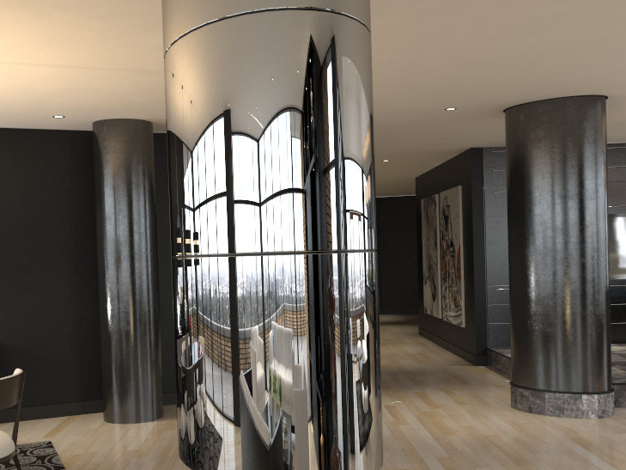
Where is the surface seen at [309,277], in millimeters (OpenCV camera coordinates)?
(-9, 106, 1857)

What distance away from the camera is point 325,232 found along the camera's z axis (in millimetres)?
1874

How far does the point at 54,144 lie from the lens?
281 inches

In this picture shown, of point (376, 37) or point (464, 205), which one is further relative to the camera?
point (464, 205)

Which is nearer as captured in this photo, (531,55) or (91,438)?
(531,55)

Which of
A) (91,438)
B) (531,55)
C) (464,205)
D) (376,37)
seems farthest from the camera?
(464,205)

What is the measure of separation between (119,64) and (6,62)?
0.69 m

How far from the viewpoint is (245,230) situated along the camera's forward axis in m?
1.89

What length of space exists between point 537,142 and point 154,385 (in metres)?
4.03

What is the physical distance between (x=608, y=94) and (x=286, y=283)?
5.49m

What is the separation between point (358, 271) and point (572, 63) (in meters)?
4.04

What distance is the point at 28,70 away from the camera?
493 cm

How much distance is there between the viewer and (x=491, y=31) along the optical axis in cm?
452

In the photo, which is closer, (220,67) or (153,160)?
(220,67)

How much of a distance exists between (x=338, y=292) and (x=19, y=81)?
4.12 m

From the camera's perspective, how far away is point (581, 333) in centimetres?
653

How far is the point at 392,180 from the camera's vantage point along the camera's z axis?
1364cm

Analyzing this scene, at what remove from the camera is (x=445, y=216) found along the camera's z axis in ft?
35.9

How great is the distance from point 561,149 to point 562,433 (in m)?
2.37

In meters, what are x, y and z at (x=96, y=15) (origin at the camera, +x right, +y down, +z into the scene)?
(-1.11, -1.12, 3.90)

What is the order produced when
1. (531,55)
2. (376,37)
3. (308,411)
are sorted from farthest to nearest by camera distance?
(531,55) → (376,37) → (308,411)

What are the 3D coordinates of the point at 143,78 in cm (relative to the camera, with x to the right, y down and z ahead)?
(-118, -109, 530)

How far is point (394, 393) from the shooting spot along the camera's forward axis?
25.8ft
